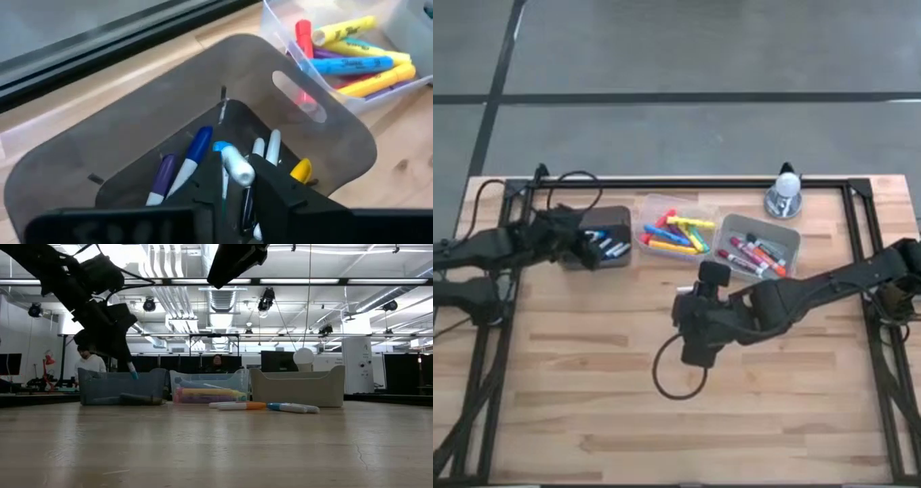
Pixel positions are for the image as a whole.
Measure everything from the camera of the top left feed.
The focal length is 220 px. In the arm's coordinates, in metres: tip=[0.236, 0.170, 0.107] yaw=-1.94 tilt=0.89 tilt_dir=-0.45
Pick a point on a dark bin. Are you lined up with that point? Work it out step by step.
Dark bin: pixel (135, 135)
Spot straight below the gripper: (218, 203)
Offset right in the image ≈ -0.075 m
Offset up in the image ≈ 0.048 m
Image right, in the arm's axes = (cos(yaw), sin(yaw)) = (cos(-1.94), sin(-1.94)) = (-0.361, -0.933)
Image up, in the arm's axes = (-sin(yaw), cos(yaw)) = (0.933, -0.361)
Move = offset right · image right + offset up · image up = -0.075 · (-0.361, -0.933) + 0.048 · (0.933, -0.361) = (0.072, 0.053) m
Target = tip + move = (0.236, 0.170) + (0.072, 0.053) = (0.308, 0.223) m
Length of the move = √(0.072² + 0.053²) = 0.089 m
Lined up (within 0.02 m)? 0.089 ≥ 0.02, so no
